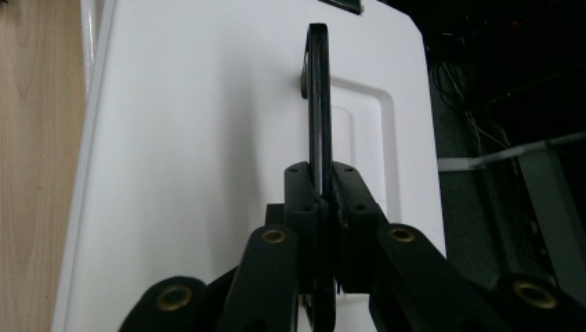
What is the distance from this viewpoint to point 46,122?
26.8cm

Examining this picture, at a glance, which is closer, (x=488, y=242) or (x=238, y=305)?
(x=238, y=305)

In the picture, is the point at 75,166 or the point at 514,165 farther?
the point at 514,165

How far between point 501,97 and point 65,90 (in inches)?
69.66

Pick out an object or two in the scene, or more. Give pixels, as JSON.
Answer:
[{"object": "lid", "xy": [194, 139]}]

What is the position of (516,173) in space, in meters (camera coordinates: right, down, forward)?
(1.265, 0.045, 1.686)

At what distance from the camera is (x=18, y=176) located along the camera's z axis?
250 millimetres

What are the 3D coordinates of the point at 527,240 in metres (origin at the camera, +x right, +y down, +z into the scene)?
(1.285, 0.407, 1.631)

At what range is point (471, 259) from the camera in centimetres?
141.6

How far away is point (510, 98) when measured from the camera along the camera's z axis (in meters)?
1.571

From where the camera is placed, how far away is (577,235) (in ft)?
4.115

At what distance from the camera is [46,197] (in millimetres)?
254

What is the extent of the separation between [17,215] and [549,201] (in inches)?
67.99

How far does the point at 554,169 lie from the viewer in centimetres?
126.3

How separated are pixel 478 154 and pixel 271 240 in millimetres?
1845

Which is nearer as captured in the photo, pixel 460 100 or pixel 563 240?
pixel 563 240

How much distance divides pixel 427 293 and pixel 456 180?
1643mm

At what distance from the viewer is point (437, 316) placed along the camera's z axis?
48 mm
